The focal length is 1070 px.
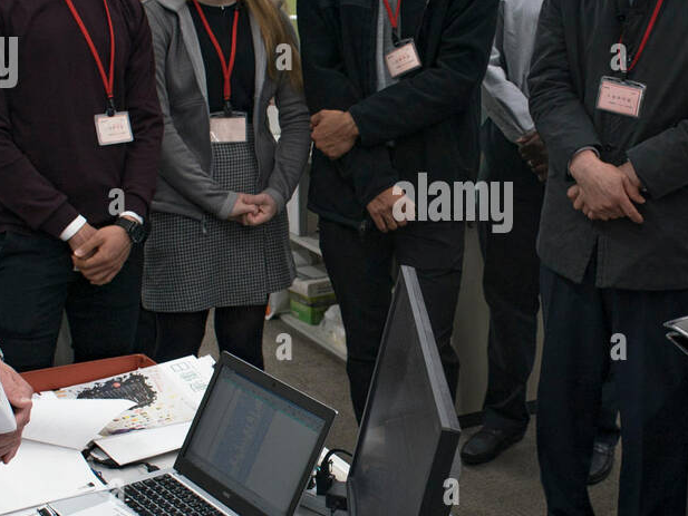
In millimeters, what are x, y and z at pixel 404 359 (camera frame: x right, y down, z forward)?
(69, 115, 1205)

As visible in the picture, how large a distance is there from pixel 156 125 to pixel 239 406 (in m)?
1.11

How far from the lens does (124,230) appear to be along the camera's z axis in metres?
2.45

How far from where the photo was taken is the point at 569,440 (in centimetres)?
247

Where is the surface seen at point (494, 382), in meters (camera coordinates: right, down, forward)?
(0.48, 0.40, 3.37)

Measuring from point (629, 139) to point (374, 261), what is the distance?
2.70 ft

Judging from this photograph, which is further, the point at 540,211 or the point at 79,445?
the point at 540,211

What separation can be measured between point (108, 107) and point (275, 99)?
59 cm

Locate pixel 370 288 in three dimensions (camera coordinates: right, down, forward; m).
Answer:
(0.07, 0.08, 2.88)

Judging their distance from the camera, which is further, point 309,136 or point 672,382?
point 309,136

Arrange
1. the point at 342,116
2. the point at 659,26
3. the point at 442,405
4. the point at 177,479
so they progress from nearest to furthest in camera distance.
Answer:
the point at 442,405 < the point at 177,479 < the point at 659,26 < the point at 342,116

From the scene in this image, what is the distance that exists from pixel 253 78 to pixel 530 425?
155cm

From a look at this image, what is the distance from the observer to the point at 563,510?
2.52 meters

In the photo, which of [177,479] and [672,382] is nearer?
[177,479]

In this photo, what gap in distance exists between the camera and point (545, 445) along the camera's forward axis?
2516 millimetres

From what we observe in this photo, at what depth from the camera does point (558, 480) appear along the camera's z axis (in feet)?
8.21

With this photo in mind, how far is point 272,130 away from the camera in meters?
3.23

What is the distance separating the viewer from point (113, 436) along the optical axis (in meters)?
1.83

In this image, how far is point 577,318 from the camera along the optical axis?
241 centimetres

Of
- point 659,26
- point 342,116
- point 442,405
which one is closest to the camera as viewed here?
point 442,405

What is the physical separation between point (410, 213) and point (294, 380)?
1355 mm

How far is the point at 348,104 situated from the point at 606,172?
786 mm

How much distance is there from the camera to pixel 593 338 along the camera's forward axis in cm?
241
